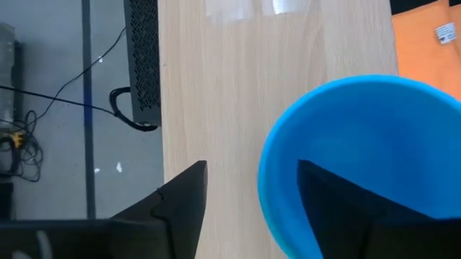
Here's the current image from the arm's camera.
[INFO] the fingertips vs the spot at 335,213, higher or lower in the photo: Higher.
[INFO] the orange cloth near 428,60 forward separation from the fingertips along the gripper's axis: 7.9 in.
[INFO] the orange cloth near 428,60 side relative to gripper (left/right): Right.
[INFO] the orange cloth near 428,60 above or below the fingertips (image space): Above.
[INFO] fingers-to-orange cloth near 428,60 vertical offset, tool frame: Up 1.6 in.
